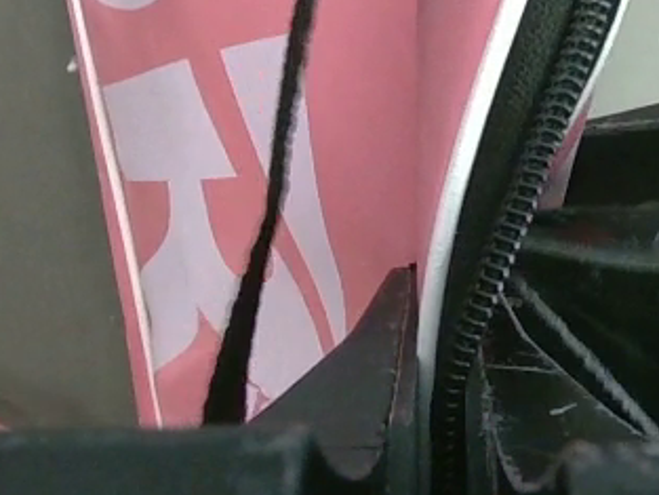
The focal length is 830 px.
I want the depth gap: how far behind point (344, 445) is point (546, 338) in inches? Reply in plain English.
Around 3.4 inches deeper.
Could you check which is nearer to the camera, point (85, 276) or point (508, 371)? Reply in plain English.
Pretty sure it's point (508, 371).
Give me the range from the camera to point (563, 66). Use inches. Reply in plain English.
3.8 inches, roughly.
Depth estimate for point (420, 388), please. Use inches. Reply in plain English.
Roughly 3.7 inches from the viewpoint.
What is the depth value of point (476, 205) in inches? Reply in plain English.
4.0 inches or so.
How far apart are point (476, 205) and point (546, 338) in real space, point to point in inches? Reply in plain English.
Around 2.7 inches, point to point.
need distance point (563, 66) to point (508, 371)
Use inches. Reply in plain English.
My estimate is 1.5 inches.
